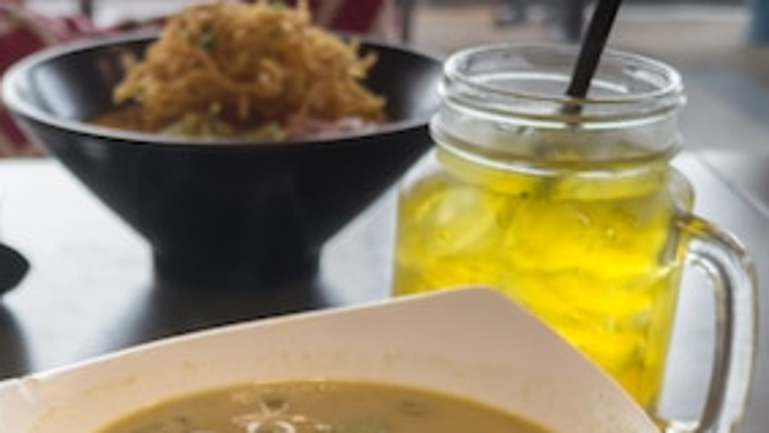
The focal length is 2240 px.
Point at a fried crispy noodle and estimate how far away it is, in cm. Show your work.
Pixel: (246, 77)
Endpoints: (118, 85), (369, 69)
Apparent size = √((369 - 118)² + (85 - 69)²) = 252 px
Actual size ≈ 10.3 cm
Distance = focal length · actual size / apparent size = 2240 · 10.3 / 252 = 91.6 cm
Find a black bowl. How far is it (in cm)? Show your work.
Pixel: (219, 175)
Endpoints: (17, 121), (388, 186)
Apparent size = √((388 - 17)² + (186 - 121)²) = 377 px
Actual size ≈ 15.0 cm
Distance = focal length · actual size / apparent size = 2240 · 15.0 / 377 = 89.1 cm
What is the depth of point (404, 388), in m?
0.728
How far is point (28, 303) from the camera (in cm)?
93.6
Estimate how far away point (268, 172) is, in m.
0.871
